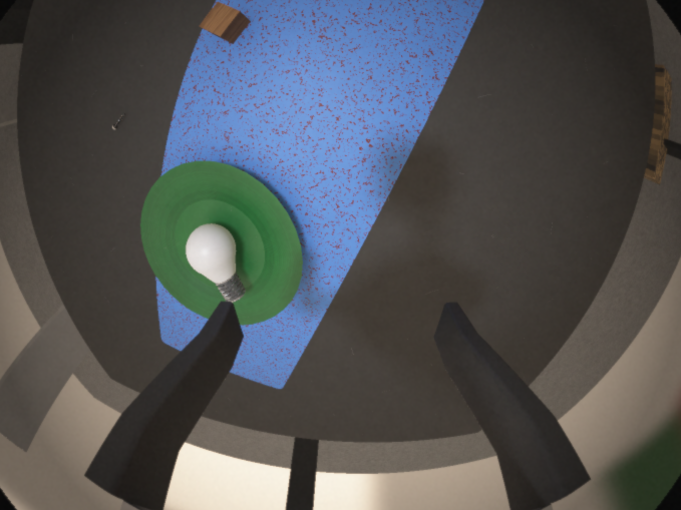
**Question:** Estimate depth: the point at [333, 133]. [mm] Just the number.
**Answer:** 201

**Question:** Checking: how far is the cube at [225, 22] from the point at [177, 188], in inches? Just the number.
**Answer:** 6.4

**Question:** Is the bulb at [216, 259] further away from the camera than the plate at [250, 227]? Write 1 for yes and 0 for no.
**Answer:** 0

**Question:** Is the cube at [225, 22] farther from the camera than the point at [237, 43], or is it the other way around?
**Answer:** point at [237, 43]

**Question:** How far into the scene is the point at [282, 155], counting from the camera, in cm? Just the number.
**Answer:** 21.1

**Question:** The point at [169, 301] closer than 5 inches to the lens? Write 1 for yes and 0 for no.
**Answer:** 0

